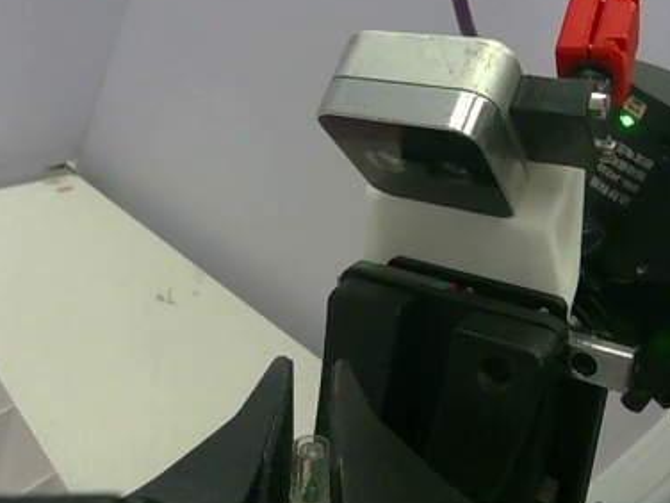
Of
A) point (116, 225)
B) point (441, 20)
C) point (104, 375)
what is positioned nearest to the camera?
point (104, 375)

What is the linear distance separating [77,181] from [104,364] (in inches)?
14.30

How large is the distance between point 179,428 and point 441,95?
60.4 cm

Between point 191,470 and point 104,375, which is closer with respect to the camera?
point 191,470

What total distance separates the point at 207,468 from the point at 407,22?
2.470 feet

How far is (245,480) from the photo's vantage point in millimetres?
76

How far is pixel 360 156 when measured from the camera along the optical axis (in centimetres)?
16.4

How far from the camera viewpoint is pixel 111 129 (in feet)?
3.29

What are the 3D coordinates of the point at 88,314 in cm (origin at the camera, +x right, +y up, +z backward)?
(-26.9, -6.9, -75.8)

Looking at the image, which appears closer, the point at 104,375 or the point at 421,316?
the point at 421,316

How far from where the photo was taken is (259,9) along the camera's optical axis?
856mm

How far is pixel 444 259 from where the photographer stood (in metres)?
0.18

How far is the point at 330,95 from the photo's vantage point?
152mm

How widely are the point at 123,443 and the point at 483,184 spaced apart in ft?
1.86

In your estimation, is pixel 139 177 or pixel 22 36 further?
pixel 139 177

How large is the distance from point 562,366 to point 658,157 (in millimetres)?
79

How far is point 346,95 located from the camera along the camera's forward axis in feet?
0.49

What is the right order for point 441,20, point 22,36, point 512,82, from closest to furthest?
point 512,82 < point 441,20 < point 22,36

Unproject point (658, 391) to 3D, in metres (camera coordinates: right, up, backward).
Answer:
(0.128, -0.055, -0.269)

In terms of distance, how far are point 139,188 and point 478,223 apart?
897 millimetres

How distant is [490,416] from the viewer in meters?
0.15

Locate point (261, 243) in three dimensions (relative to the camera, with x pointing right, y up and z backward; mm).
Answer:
(-98, 10, -931)

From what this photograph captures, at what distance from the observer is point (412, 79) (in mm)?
143
